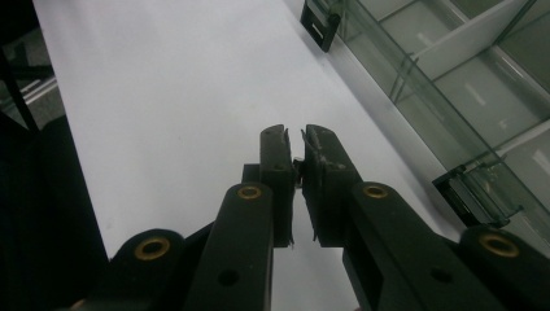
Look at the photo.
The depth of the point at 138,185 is 0.172 meters.
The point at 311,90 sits 0.166 meters from the camera.
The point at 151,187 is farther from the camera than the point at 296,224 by 0.024 meters.
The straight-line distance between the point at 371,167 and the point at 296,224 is 0.049 meters.
